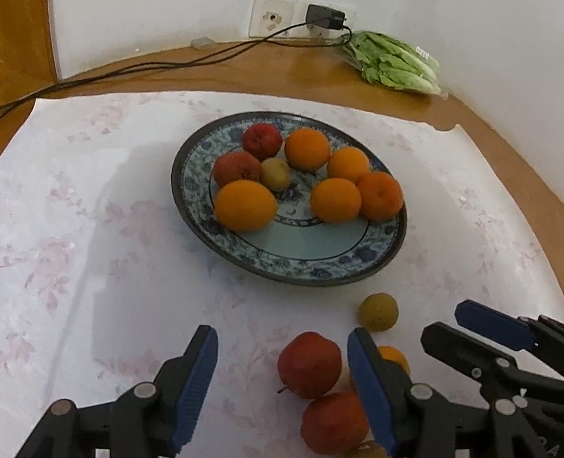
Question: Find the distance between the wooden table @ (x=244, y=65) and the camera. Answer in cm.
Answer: 39.2 cm

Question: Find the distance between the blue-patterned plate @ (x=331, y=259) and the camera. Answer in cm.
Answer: 19.0 cm

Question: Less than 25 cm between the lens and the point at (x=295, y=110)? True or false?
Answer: false

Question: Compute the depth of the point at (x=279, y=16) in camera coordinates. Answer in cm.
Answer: 45.6 cm

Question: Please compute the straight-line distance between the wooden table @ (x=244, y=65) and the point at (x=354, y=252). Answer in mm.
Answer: 339 mm

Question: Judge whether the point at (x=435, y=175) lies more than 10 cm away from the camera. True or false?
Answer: true

